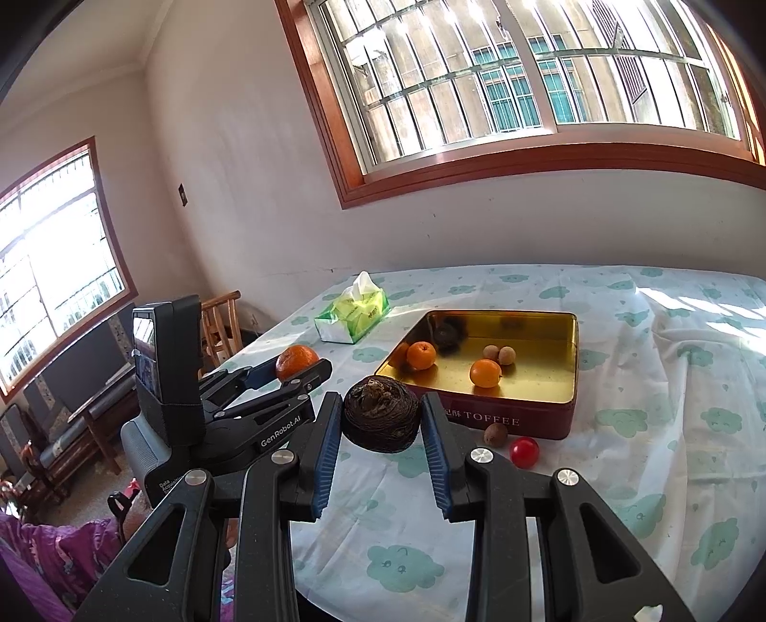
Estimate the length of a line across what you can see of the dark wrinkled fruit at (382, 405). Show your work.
Physical span ~ 3.2 cm
Opposite edges: (375, 452), (387, 376)
Apparent span = sqrt((387 - 375)**2 + (452 - 376)**2) = 77 px
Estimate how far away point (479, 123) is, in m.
0.788
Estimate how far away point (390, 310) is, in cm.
63.4
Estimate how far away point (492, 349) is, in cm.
38.0
